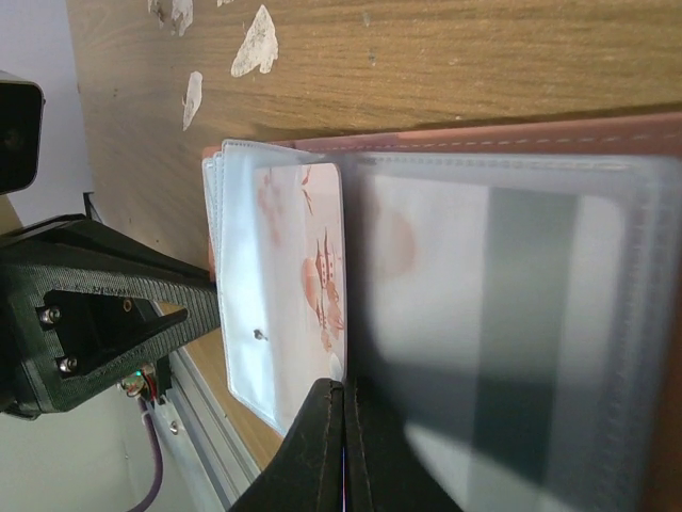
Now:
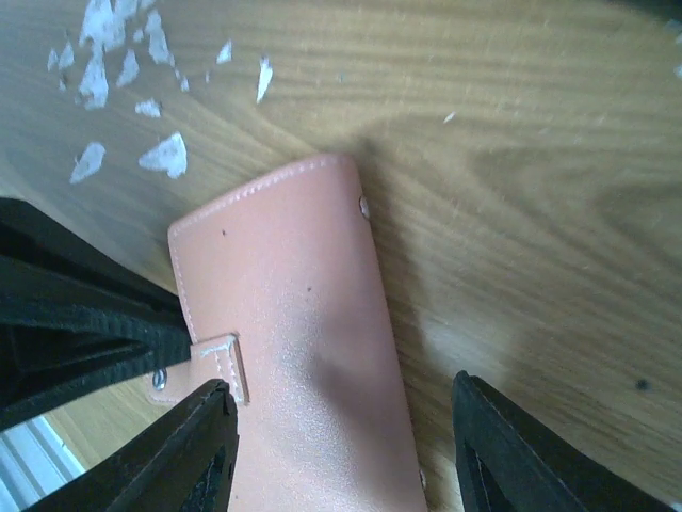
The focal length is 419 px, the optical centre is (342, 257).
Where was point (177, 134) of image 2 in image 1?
[261, 8]
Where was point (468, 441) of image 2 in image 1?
on the gripper
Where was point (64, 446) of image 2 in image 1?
[226, 417]
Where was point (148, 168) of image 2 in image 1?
[241, 74]
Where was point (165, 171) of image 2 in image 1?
[257, 67]
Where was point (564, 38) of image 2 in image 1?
out of view
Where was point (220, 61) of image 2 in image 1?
out of view
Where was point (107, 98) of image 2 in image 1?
[193, 10]
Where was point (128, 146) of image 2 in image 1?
[219, 57]
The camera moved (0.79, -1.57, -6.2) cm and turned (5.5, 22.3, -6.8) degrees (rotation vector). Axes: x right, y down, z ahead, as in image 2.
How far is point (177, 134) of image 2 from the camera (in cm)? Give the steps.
In image 1: (261, 8)
Lens distortion: small
Corrected for the turn = (261, 8) rotated by (-5.5, -22.3, 6.8) degrees = (112, 9)
Shift in y = 9 - 134 = -125 px
Pixels from centre = 9 - 257 = -248 px
Depth = (focal length · move down - pixels from centre · move ahead) / shift = (419 · (-1.57) - (-248) · (-6.2)) / (-125) = (-657.83 - 1537.6) / (-125) = -2195.43 / (-125) = 17.6 cm
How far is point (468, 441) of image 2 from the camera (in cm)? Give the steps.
In image 1: it moves with the camera, so can't triangulate
Depth ≈ 8.9 cm
